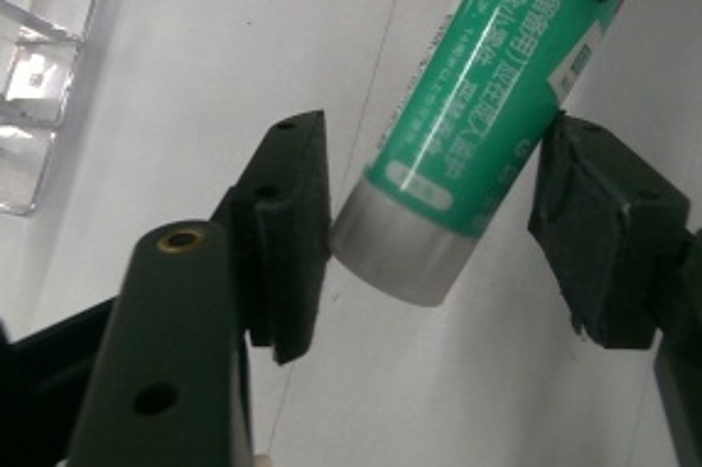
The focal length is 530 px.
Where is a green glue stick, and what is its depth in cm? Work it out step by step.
Location: (528, 20)
Endpoints: (426, 66), (541, 133)
Span in pixels = sqrt((541 - 426)^2 + (133 - 66)^2) = 133 px
Physical span ≈ 2.0 cm
Distance = focal length * physical span / span in pixels = 530 * 2.0 / 133 = 8.0 cm
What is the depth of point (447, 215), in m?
0.086
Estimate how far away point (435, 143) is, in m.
0.079
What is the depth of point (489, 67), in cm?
7.7
